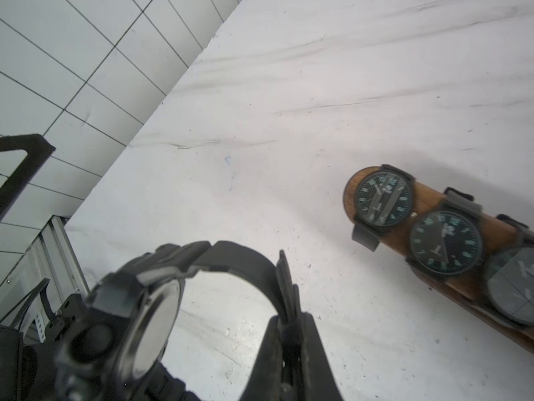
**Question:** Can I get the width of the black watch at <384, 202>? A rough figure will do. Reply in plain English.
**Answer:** To grasp the black watch at <384, 202>, the gripper must open about 4 cm.

